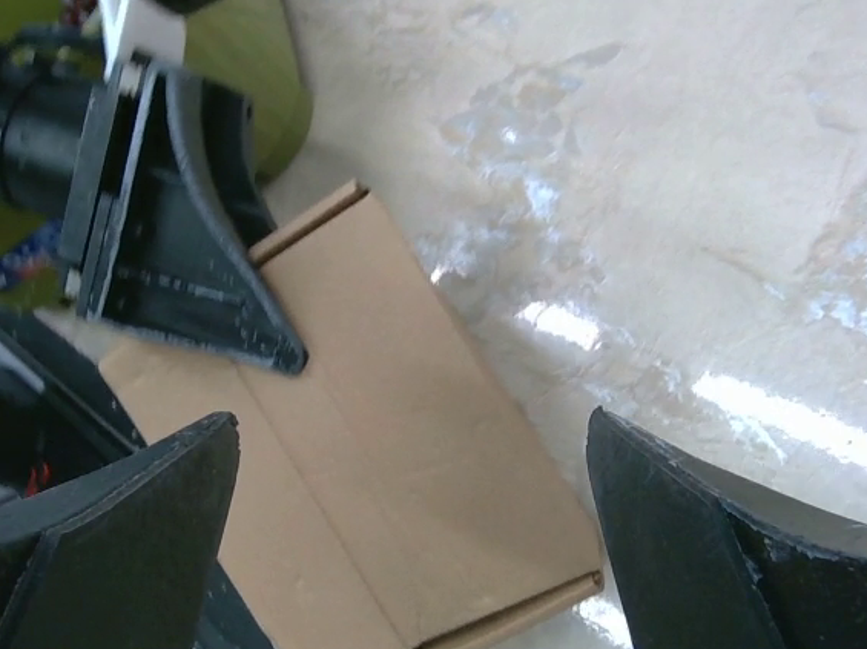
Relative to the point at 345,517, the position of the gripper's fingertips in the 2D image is higher.
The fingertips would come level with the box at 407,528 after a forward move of 1.9 cm.
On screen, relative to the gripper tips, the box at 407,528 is lower.
